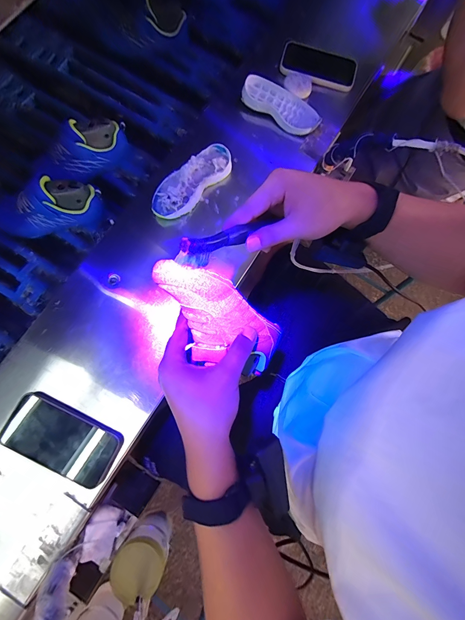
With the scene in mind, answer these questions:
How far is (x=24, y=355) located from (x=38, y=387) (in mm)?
57

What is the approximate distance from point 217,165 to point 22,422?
1.706ft

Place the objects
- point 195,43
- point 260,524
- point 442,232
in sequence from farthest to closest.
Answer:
1. point 195,43
2. point 442,232
3. point 260,524

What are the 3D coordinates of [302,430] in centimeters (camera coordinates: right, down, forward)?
(10.1, 17.3, 40.7)

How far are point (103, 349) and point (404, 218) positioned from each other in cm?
48.5

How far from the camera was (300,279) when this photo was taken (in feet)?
2.151

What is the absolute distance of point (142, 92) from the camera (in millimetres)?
624

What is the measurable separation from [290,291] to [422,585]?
1.777ft

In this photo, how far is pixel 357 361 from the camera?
434 millimetres

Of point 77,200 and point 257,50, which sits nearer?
point 77,200

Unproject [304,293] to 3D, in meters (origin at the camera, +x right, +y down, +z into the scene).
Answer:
(0.169, -0.039, 0.667)

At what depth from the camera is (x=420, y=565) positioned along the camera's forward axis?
0.180 meters

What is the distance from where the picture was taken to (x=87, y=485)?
0.407 m

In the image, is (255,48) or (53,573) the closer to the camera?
(53,573)

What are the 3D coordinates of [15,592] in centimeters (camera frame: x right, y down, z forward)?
(-29.1, 37.9, 38.1)

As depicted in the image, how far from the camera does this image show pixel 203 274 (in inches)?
10.65

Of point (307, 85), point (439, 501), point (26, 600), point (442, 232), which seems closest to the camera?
point (439, 501)

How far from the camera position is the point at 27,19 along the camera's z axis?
0.655 metres

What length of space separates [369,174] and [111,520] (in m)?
0.914

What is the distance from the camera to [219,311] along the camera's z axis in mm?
287

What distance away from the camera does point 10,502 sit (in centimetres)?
40.5

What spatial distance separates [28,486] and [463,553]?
505mm

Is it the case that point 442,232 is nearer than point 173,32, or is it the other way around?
point 442,232
